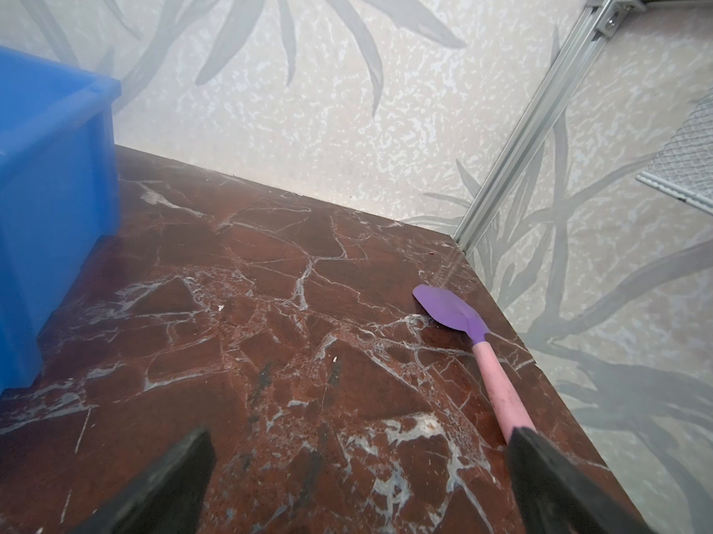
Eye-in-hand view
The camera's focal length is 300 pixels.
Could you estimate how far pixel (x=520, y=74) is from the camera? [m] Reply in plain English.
The distance from the camera to pixel (x=520, y=74) is 0.449 m.
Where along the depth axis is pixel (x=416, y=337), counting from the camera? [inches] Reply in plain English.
From where the picture was taken, pixel (x=416, y=337) is about 12.1 in away.
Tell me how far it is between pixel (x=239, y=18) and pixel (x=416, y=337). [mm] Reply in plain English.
The distance of pixel (x=239, y=18) from pixel (x=416, y=337) is about 410 mm.
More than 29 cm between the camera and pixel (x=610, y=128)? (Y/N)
Y
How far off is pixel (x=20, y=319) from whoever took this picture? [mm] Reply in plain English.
The z-distance from the camera to pixel (x=20, y=319) is 149 mm.
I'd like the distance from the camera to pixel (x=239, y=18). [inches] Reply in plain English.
Seen from the camera, pixel (x=239, y=18) lies at a depth of 14.4 in.
